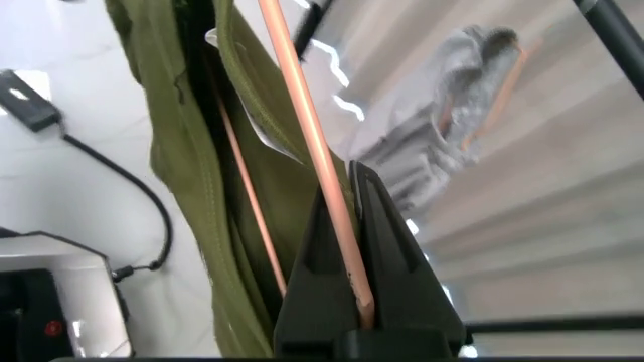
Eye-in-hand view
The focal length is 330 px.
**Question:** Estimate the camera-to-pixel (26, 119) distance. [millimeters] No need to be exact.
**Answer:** 1018

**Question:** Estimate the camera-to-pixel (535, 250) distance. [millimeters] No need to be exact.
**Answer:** 1082

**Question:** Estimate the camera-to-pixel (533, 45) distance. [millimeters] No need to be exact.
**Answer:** 980

